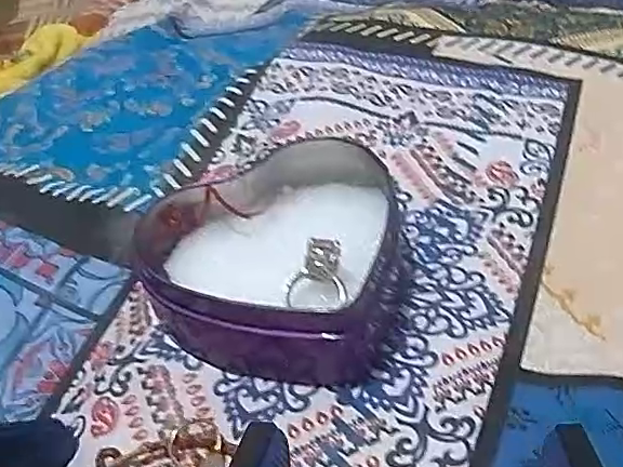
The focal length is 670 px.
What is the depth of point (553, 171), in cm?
30.3
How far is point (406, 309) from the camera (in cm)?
24.7
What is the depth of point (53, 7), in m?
1.01
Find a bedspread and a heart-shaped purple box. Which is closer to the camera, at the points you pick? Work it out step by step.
Bedspread: at (611, 78), depth ≈ 35.2 cm
Heart-shaped purple box: at (293, 346), depth ≈ 21.2 cm
Comparison: 21.2 < 35.2
Answer: heart-shaped purple box
